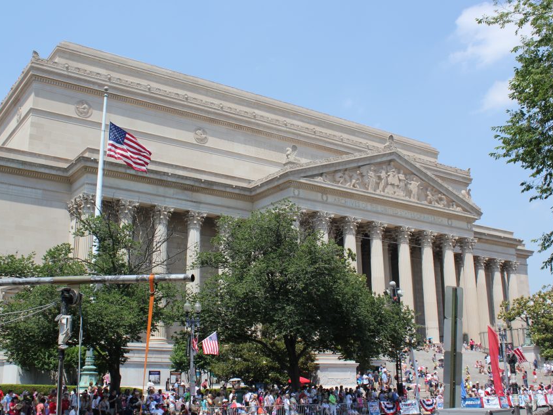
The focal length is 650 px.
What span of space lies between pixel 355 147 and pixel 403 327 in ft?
122

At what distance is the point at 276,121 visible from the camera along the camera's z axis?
6785 cm

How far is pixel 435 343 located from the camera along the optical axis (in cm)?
5405

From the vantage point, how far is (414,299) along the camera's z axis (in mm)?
62762

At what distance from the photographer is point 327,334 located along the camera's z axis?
110 ft

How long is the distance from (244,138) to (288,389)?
36420 millimetres

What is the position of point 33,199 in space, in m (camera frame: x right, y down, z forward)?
(-17.86, -0.55, 47.17)

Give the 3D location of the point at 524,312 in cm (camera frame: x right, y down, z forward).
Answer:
(2229, 947, 5927)

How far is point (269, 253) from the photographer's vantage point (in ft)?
115

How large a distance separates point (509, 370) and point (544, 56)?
1198 inches

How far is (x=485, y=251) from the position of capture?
6952 centimetres

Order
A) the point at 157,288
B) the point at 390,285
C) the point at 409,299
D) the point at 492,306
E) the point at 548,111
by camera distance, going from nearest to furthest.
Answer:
1. the point at 548,111
2. the point at 157,288
3. the point at 390,285
4. the point at 409,299
5. the point at 492,306

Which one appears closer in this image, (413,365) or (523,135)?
(523,135)

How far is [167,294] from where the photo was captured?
32.6 m

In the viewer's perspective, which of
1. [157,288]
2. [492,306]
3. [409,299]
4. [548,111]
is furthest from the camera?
[492,306]

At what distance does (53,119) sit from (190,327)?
3069 centimetres

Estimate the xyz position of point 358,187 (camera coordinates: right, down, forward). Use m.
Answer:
(6.82, -1.67, 54.39)

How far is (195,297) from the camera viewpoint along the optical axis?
33820 mm

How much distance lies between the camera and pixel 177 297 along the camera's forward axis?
1734 inches

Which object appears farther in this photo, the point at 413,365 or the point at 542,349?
the point at 542,349

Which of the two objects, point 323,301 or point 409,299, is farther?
point 409,299

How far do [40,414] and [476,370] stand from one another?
3568 cm

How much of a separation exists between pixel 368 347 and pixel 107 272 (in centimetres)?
1436
